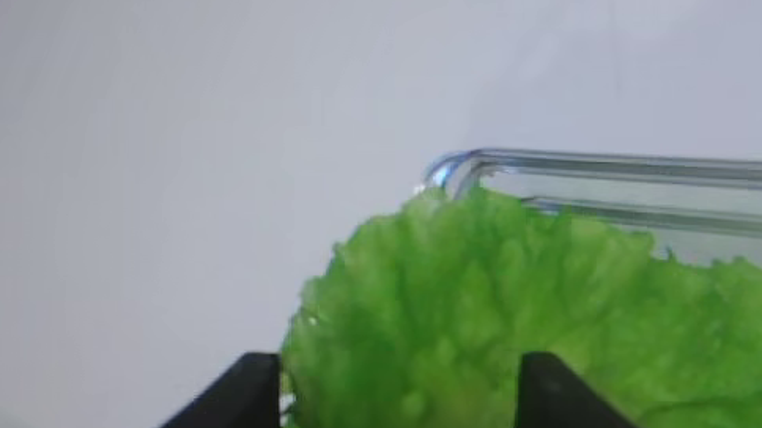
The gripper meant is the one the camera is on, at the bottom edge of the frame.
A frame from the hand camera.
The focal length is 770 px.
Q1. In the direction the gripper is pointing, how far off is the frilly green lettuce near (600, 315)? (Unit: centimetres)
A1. ~4 cm

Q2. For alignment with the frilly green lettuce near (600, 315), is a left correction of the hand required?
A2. No

